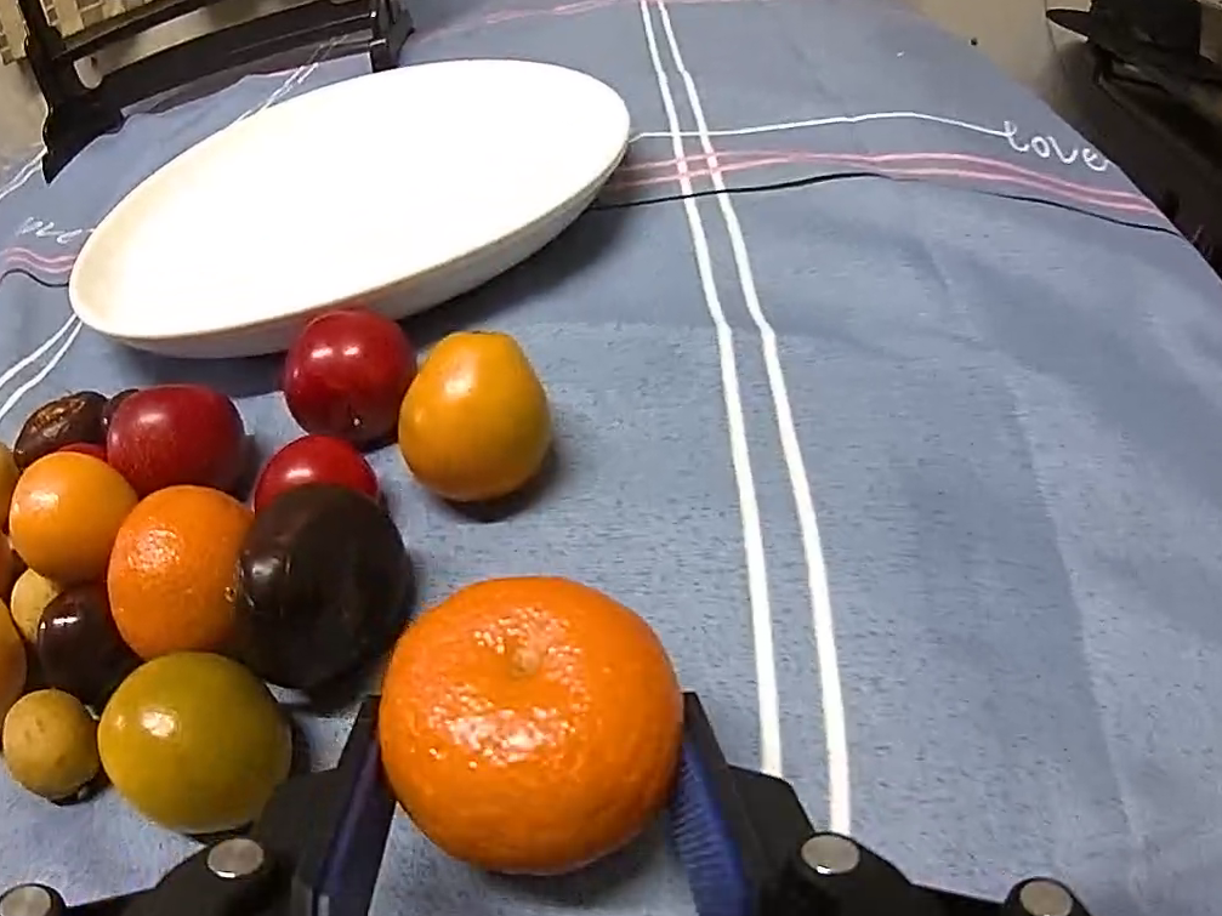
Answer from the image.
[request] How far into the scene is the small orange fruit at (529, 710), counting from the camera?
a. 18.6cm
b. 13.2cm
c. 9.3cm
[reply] c
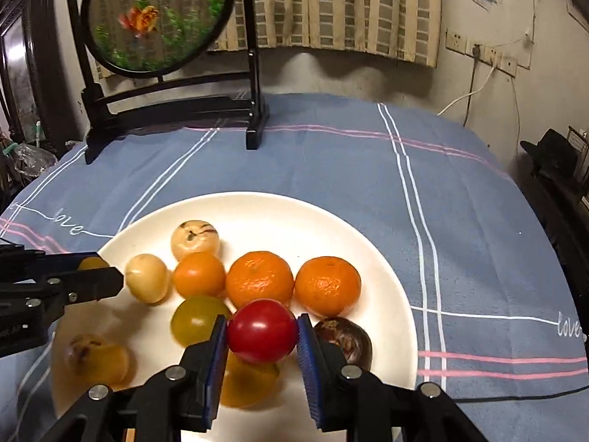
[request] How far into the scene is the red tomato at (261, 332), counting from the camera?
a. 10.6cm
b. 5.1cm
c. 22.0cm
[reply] a
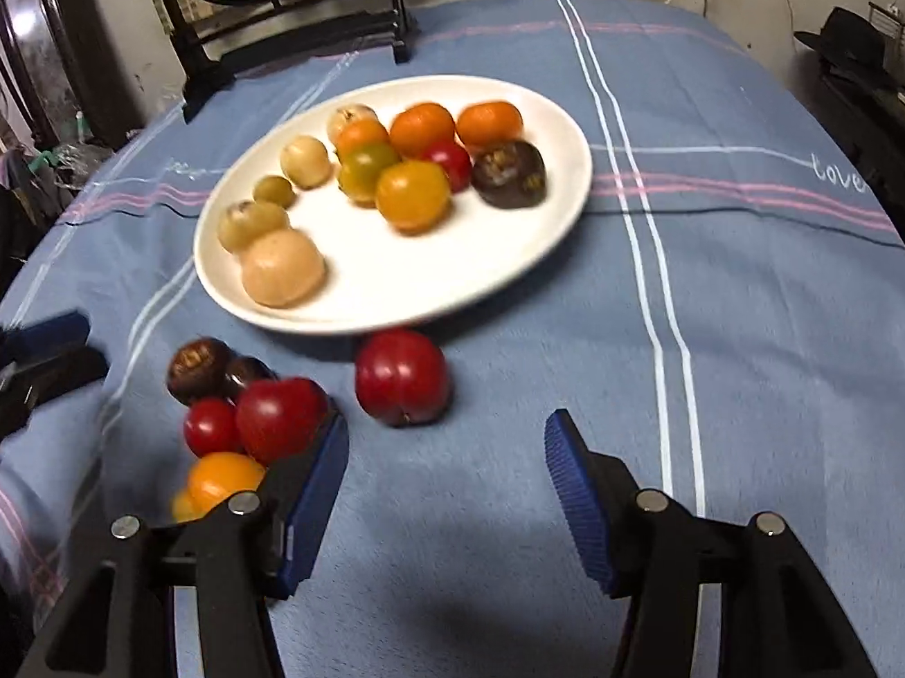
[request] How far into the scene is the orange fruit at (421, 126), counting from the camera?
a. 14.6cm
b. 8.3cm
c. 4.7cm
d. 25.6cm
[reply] d
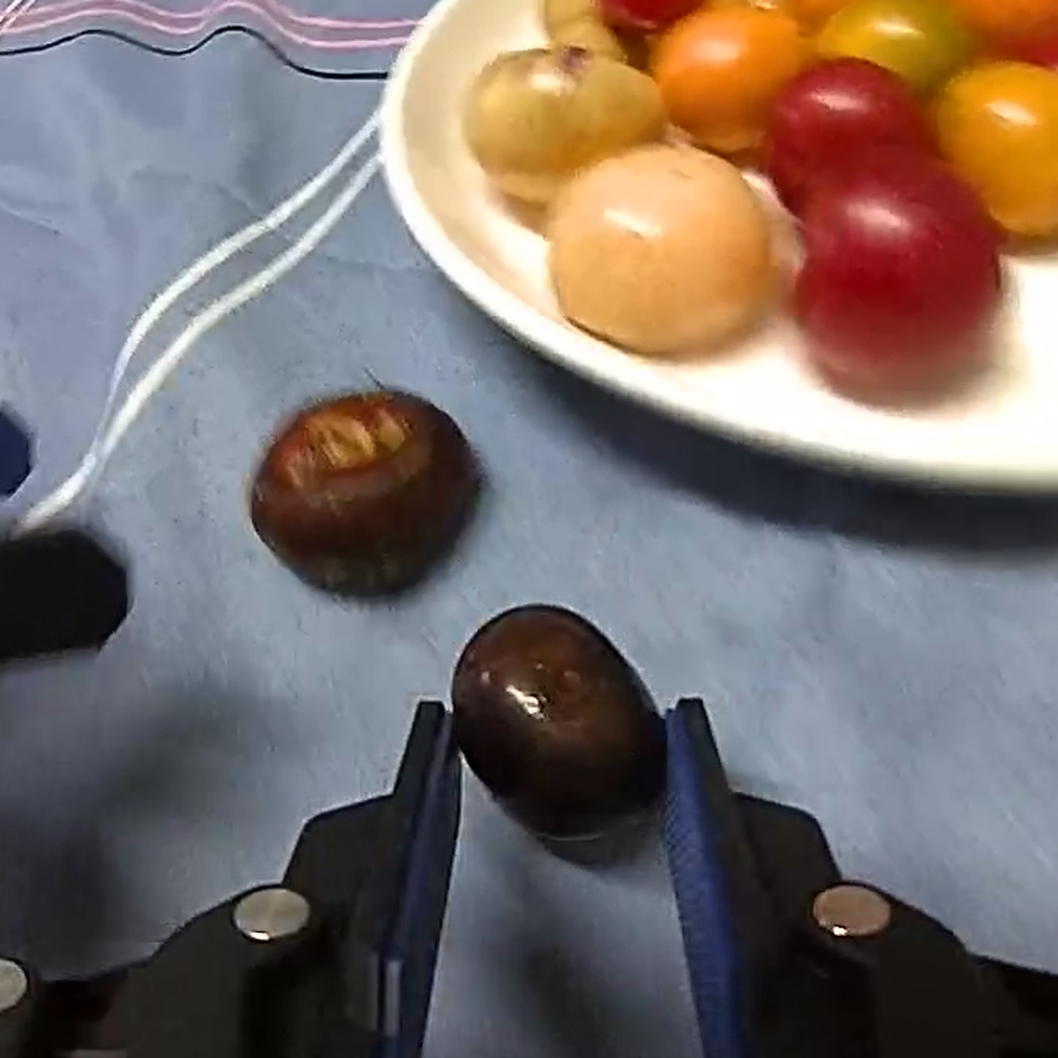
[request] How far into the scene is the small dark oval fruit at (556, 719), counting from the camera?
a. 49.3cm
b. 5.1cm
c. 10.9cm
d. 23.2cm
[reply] c
